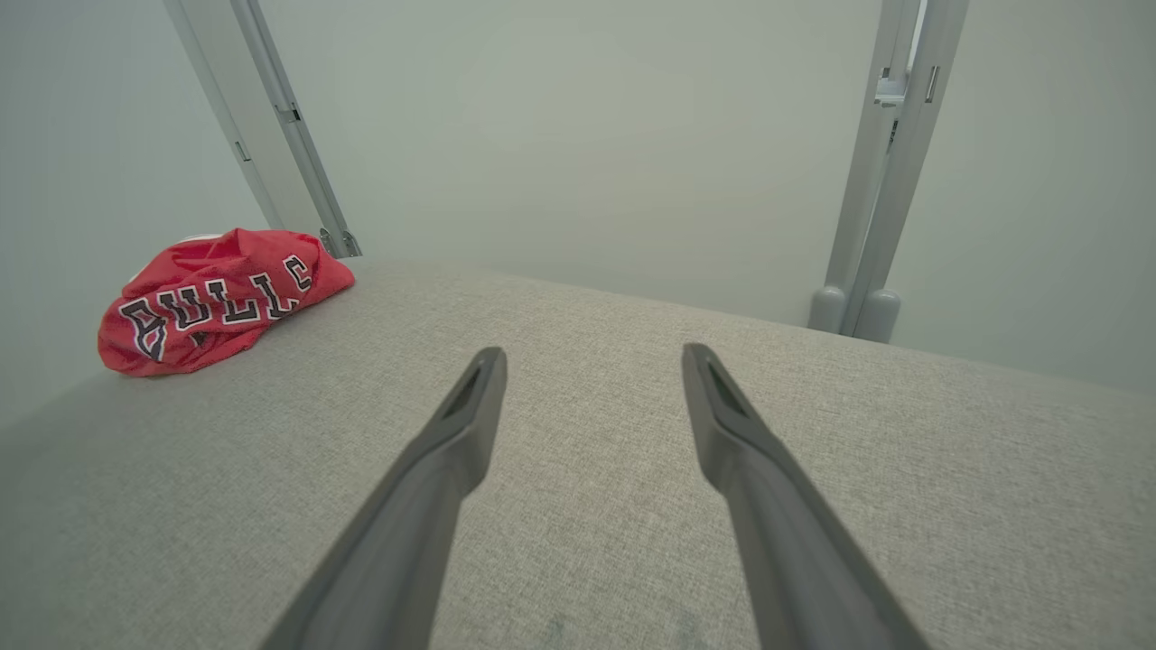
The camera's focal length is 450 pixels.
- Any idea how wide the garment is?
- 9.8 cm
